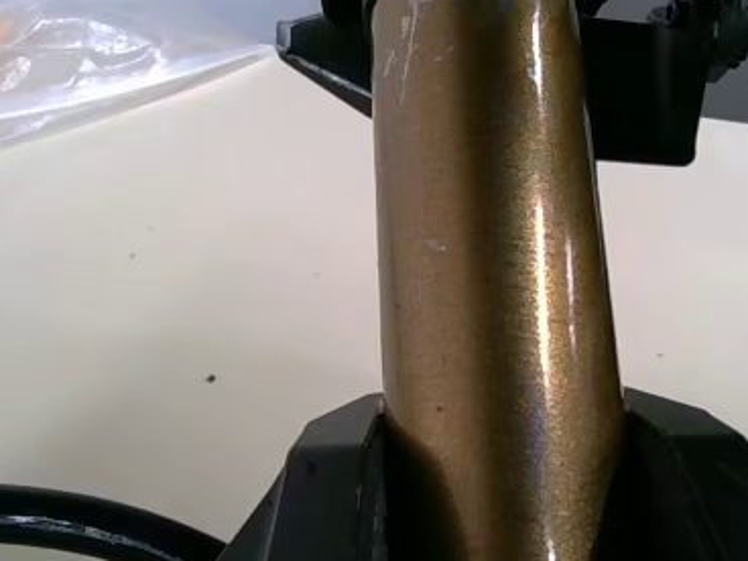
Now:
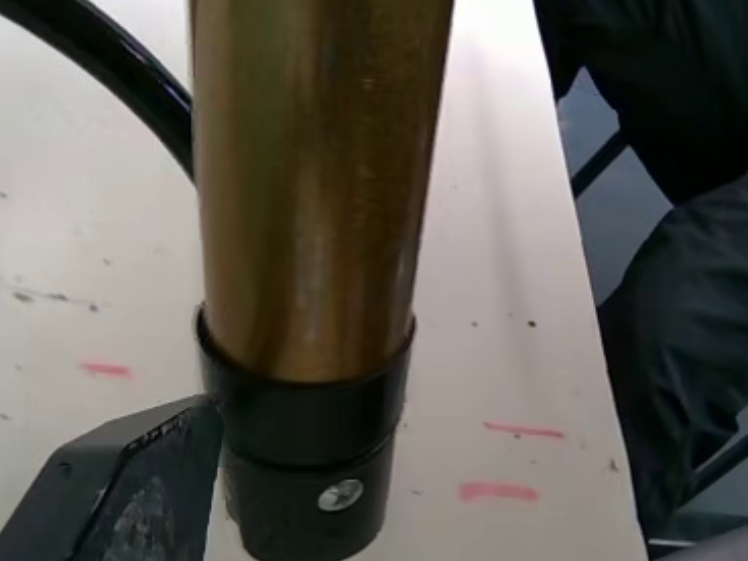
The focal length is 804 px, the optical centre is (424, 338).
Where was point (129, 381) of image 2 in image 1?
out of view
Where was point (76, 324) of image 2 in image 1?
out of view
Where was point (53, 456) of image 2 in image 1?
on the gripper
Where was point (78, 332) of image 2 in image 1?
out of view
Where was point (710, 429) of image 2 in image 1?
out of view
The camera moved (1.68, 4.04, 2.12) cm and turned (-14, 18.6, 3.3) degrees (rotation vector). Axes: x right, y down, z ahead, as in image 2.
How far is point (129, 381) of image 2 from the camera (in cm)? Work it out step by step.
Same point in image 1: out of view, so can't triangulate
Depth by eye ≈ 17.0 cm
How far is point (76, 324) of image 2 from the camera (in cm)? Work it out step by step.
Same point in image 1: out of view, so can't triangulate
Depth by eye ≈ 17.8 cm
